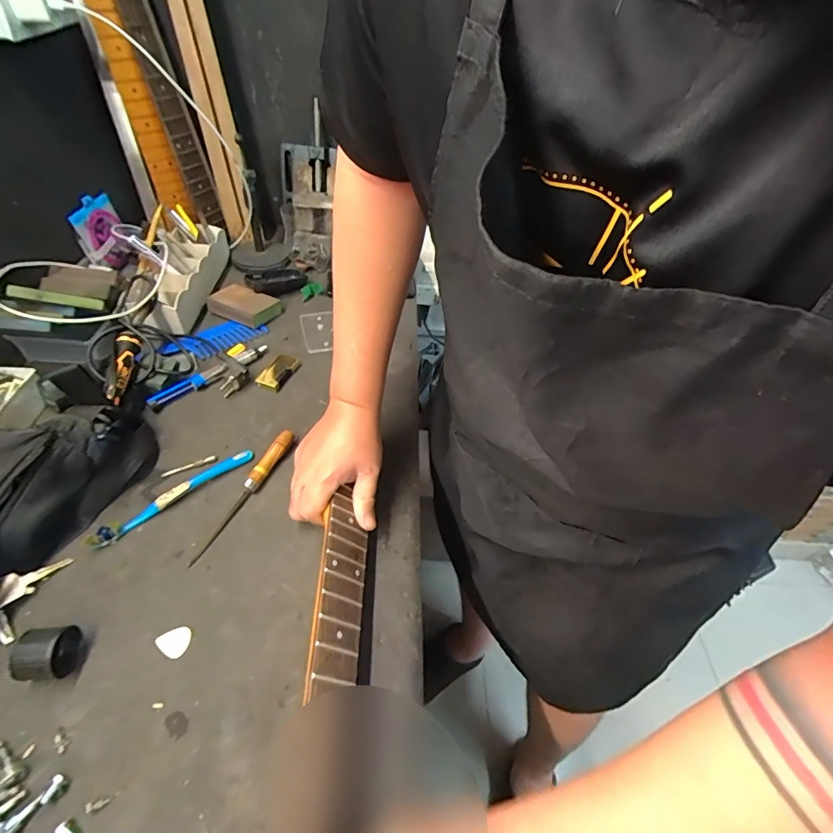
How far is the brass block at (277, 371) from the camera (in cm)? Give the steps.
Edge pixels: (292, 356), (264, 388)
Actual span across the line of sight ~ 6.4 cm
Span in pixels = sqrt((292 - 264)**2 + (388 - 356)**2) = 43 px
Focal length ~ 440 px
Distance from the camera = focal length * actual span / span in pixels = 440 * 6.4 / 43 = 65.5 cm
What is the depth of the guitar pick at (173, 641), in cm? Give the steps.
Edge pixels: (158, 650), (192, 631)
Actual span across the line of sight ~ 3.6 cm
Span in pixels = sqrt((192 - 158)**2 + (650 - 631)**2) = 39 px
Distance from the camera = focal length * actual span / span in pixels = 440 * 3.6 / 39 = 40.6 cm
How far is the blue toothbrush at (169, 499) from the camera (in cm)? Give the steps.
Edge pixels: (91, 544), (253, 453)
Actual span across the line of sight ~ 21.6 cm
Span in pixels = sqrt((253 - 91)**2 + (544 - 453)**2) = 186 px
Distance from the camera = focal length * actual span / span in pixels = 440 * 21.6 / 186 = 51.1 cm
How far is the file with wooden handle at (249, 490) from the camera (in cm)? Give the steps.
Edge pixels: (291, 432), (189, 566)
Actual span across the line of sight ~ 20.0 cm
Span in pixels = sqrt((291 - 189)**2 + (566 - 432)**2) = 168 px
Distance from the camera = focal length * actual span / span in pixels = 440 * 20.0 / 168 = 52.4 cm
